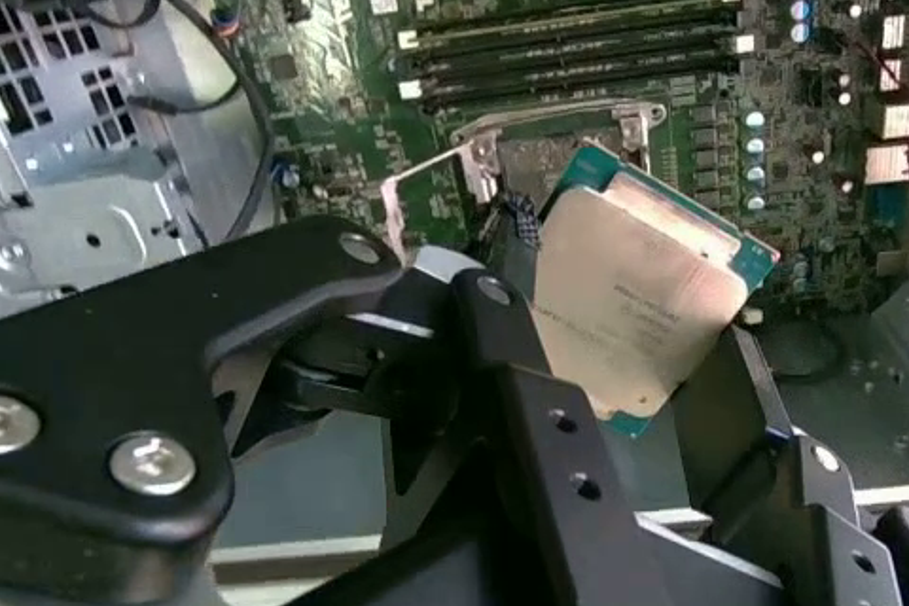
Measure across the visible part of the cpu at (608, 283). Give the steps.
Real size ≈ 4.3 cm
Edge pixels: (538, 241), (711, 346)
Apparent size = √((711 − 538)² + (346 − 241)²) = 202 px
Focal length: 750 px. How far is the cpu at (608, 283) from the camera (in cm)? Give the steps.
Depth = focal length × real size ÷ apparent size = 750 × 4.3 ÷ 202 = 16.0 cm
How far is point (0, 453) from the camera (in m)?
0.06
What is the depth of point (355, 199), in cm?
37.8
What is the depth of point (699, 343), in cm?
15.7
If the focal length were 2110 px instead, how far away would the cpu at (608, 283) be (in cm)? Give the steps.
Depth = focal length × real size ÷ apparent size = 2110 × 4.3 ÷ 202 = 44.9 cm
